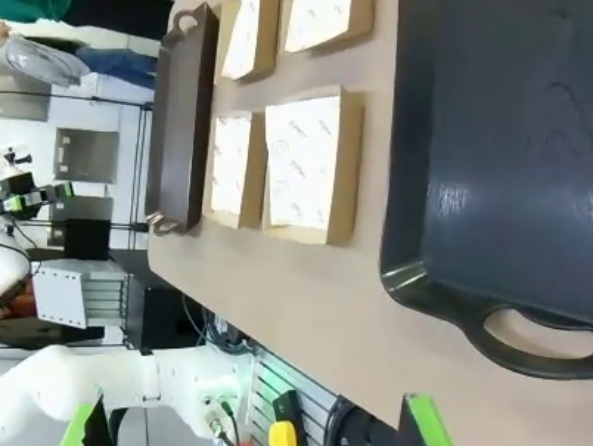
Quick one: depth of the surface at column 310, row 343? I need it in cm. Tell me briefly.
Roughly 54.0 centimetres from the viewpoint.
Quick one: depth of the surface at column 536, row 234? I need it in cm. Tell me briefly.
Roughly 31.4 centimetres from the viewpoint.
Quick one: depth of the surface at column 519, row 355? I need it in cm. Tell me briefly.
Roughly 28.3 centimetres from the viewpoint.
Quick one: depth of the surface at column 158, row 344? I need it in cm. Tell me briefly.
Roughly 173.1 centimetres from the viewpoint.
Quick one: depth of the surface at column 491, row 189? I need it in cm. Tell me briefly.
Roughly 34.8 centimetres from the viewpoint.
Quick one: depth of the surface at column 552, row 160? I need it in cm. Tell me briefly.
Roughly 30.6 centimetres from the viewpoint.
Find the depth of the surface at column 216, row 99. I need it in cm. Answer in a sentence.
The depth is 81.6 centimetres.
The surface at column 491, row 189 from the surface at column 158, row 344, distance? I need it in cm. Answer in a sentence.
The distance is about 156.7 centimetres.
